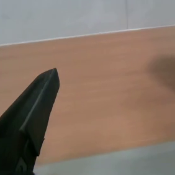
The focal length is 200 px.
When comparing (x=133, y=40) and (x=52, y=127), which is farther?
(x=133, y=40)

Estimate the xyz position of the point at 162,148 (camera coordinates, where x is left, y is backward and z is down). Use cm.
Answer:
(-17.0, -43.5, 13.8)

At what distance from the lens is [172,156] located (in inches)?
18.34

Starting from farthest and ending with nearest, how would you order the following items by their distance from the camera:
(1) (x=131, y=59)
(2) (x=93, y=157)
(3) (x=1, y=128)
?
(1) (x=131, y=59), (2) (x=93, y=157), (3) (x=1, y=128)

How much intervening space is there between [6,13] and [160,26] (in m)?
0.64

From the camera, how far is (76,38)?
33.93 inches

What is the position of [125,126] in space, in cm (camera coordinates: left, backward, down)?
(-8.5, -44.2, 8.7)

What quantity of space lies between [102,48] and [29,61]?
0.27m

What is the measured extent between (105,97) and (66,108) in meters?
0.10

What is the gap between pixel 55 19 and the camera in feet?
2.73

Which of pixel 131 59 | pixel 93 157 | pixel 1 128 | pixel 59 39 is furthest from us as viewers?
pixel 59 39

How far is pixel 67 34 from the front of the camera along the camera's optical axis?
87.3 centimetres

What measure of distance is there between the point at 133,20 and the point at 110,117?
0.55m

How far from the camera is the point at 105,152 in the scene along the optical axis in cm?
39.9

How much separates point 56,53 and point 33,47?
124mm

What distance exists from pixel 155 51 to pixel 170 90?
0.23m

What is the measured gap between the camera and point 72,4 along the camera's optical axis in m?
0.80

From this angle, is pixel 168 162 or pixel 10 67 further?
pixel 10 67

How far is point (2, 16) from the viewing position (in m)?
0.82

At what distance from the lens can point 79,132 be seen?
0.45m

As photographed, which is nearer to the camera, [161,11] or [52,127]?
[52,127]

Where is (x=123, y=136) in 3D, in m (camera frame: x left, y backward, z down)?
(-0.077, -0.421, 0.104)

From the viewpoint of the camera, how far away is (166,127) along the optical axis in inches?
16.55
